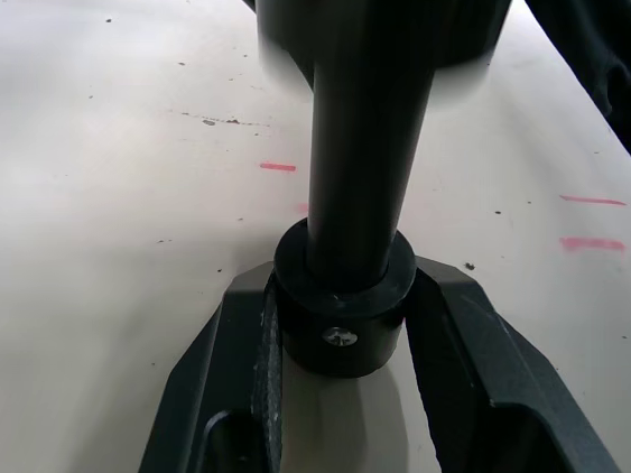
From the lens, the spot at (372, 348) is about 3.4 inches away.
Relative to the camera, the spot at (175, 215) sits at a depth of 4.7 inches.
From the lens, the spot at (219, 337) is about 2.7 inches away.
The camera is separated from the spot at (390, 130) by 2.4 inches.
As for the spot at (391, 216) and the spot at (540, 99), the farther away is the spot at (540, 99).
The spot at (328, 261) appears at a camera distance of 3.0 inches.
